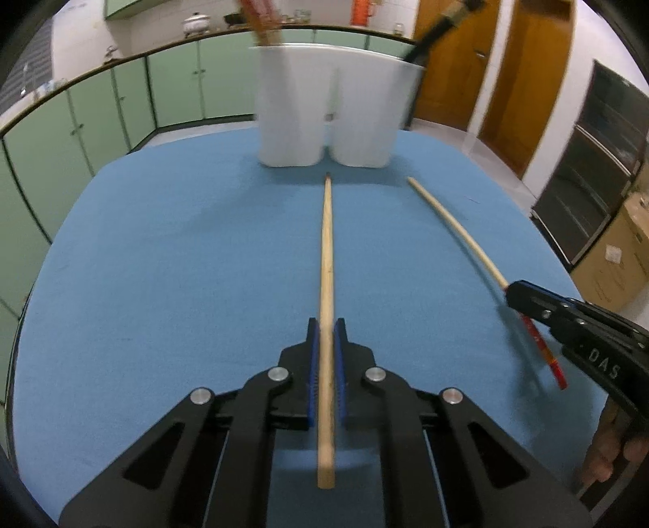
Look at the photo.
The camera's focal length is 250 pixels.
[INFO] more distant: the spot at pixel (480, 146) or the spot at pixel (223, 119): The spot at pixel (480, 146)
[INFO] estimated depth of the spot at pixel (228, 405): 6.5 cm
[INFO] lens-to-spot at pixel (301, 301) distance: 13.8 cm
[INFO] the spot at pixel (254, 373) camera depth: 10.9 cm
[INFO] the spot at pixel (173, 102) → the spot at pixel (480, 146) length: 280.8 cm
[INFO] the spot at pixel (173, 102) or the spot at pixel (348, 53) farther away: The spot at pixel (173, 102)
